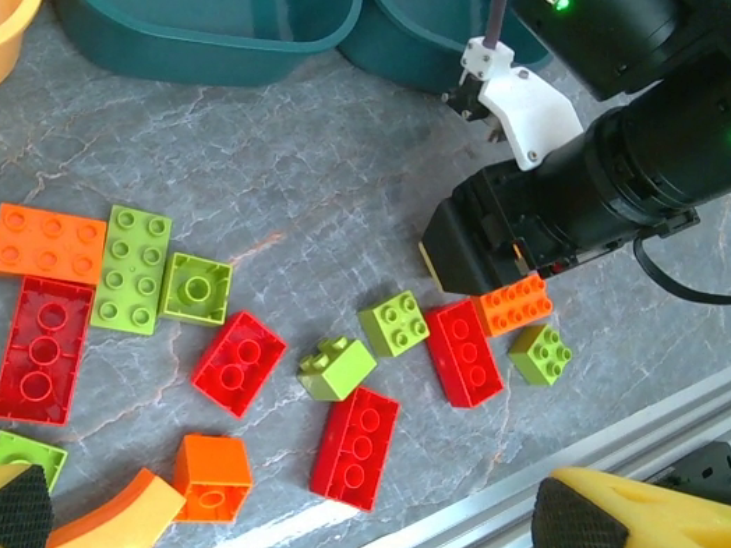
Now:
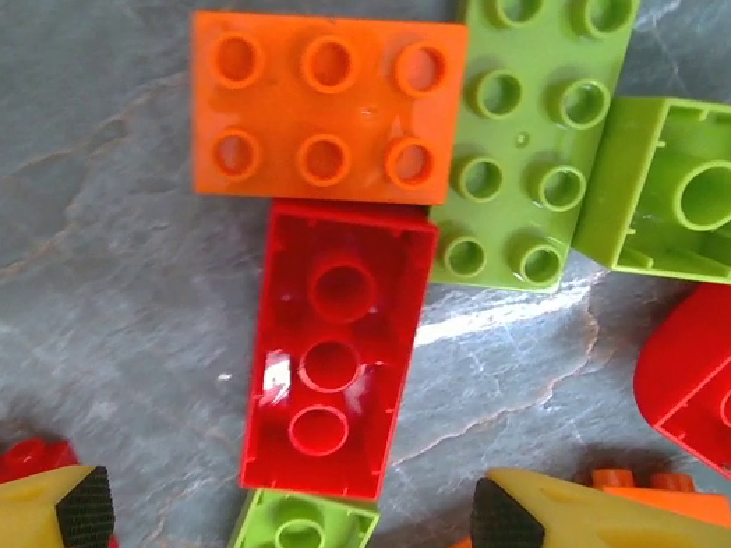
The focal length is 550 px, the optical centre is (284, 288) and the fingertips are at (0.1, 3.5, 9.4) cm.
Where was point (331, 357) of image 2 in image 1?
[45, 347]
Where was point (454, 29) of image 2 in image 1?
[100, 222]
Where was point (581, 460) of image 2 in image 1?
[179, 435]
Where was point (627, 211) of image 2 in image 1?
[167, 290]
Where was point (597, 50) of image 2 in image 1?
[156, 239]
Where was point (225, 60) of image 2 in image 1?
[11, 220]
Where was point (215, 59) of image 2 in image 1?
[7, 219]
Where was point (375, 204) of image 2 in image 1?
[69, 284]
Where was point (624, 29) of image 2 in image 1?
[164, 233]
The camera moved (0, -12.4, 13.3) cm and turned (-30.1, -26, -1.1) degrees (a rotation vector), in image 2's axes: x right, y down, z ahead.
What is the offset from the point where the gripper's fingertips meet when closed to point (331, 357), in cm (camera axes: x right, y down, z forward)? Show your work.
Same point in image 1: (45, 347)
Lens distortion: small
Corrected for the turn = (45, 347) rotated by (30.1, 26, 1.1) degrees = (307, 44)
Shift in y = 44 − 357 = -313 px
Pixels from centre = 44 − 288 = -244 px
Depth = (focal length × move down − pixels from centre × move ahead) ÷ shift = (550 × (-12.4) − (-244) × 13.3) ÷ (-313) = (-6820 − (-3245.2)) ÷ (-313) = -3574.8 ÷ (-313) = 11.4 cm
Right of the camera = (x − centre x) × depth ÷ focal length = (331 − 284) × 11.4 ÷ 550 = 1.0 cm
Down from the camera = (y − centre y) × depth ÷ focal length = (357 − 288) × 11.4 ÷ 550 = 1.4 cm
From the fingertips = (right, down, depth) − fingertips = (1.0, 1.4, 11.4) − (0.1, 3.5, 9.4) = (0.9, -2.1, 2.0) cm
Would closing now pinch that exact spot? no
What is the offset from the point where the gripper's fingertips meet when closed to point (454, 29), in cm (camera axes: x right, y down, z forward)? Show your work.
Same point in image 1: (100, 222)
Lens distortion: small
Corrected for the turn = (100, 222) rotated by (30.1, 26, 1.1) degrees = (355, -119)
Shift in y = -119 − 29 = -148 px
Pixels from centre = -119 − 288 = -407 px
Depth = (focal length × move down − pixels from centre × move ahead) ÷ shift = (550 × (-12.4) − (-407) × 13.3) ÷ (-148) = (-6820 − (-5413.1)) ÷ (-148) = -1406.9 ÷ (-148) = 9.5 cm
Right of the camera = (x − centre x) × depth ÷ focal length = (454 − 284) × 9.5 ÷ 550 = 2.9 cm
Down from the camera = (y − centre y) × depth ÷ focal length = (29 − 288) × 9.5 ÷ 550 = -4.5 cm
From the fingertips = (right, down, depth) − fingertips = (2.9, -4.5, 9.5) − (0.1, 3.5, 9.4) = (2.8, -8.0, 0.1) cm
Would closing now pinch that exact spot? no
